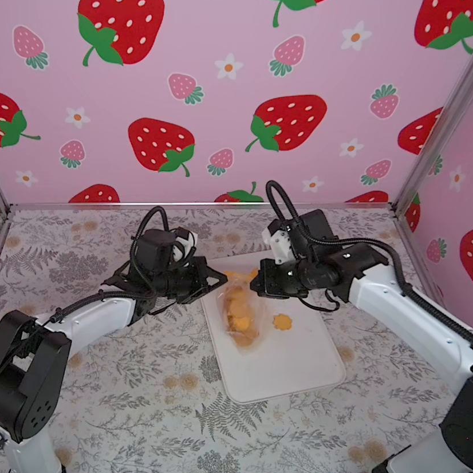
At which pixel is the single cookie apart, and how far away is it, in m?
(282, 322), 0.990 m
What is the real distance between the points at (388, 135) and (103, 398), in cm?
96.2
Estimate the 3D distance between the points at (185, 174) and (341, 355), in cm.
62.7
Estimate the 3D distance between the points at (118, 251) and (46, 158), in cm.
32.2
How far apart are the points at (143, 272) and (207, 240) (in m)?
0.456
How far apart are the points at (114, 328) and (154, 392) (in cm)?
31.2
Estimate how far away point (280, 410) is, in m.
0.868
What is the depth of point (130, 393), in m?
0.891
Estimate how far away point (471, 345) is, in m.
0.470
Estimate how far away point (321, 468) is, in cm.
79.7
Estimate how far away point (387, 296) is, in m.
0.542
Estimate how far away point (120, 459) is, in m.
0.809
